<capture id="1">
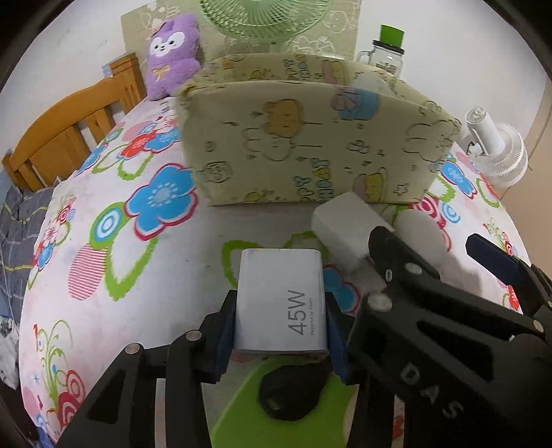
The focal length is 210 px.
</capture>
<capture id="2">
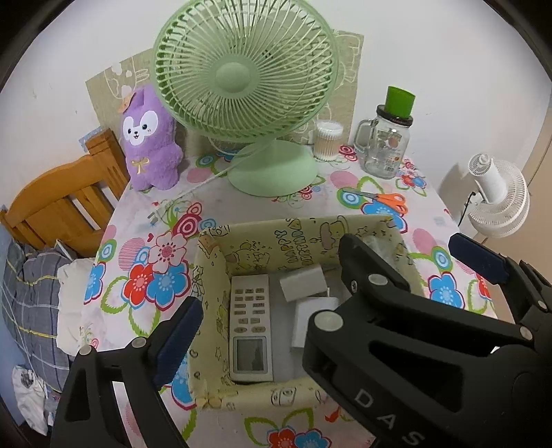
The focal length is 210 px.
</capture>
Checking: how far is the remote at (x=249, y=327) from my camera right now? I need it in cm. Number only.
21

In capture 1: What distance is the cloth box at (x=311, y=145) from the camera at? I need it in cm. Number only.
12

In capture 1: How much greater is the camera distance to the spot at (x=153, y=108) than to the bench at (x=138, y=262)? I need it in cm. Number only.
18

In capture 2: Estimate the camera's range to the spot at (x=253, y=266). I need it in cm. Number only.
24

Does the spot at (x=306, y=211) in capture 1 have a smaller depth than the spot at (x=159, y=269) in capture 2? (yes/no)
yes

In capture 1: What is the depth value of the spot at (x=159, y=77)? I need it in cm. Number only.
30

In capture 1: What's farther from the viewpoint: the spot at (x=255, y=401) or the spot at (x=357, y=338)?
spot at (x=255, y=401)

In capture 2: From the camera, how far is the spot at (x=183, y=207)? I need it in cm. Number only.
35

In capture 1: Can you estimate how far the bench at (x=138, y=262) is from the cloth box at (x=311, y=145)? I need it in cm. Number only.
15

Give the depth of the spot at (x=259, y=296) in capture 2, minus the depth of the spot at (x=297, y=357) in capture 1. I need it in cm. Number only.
12

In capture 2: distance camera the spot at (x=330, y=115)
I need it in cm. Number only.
41

